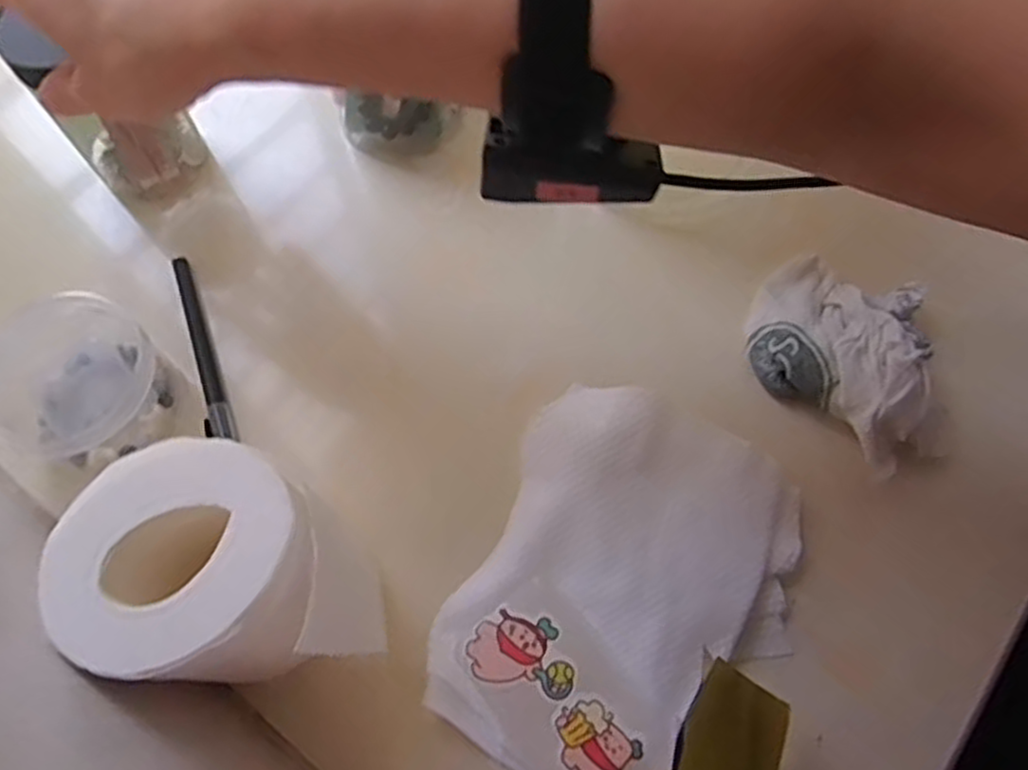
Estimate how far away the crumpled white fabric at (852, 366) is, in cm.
37.6
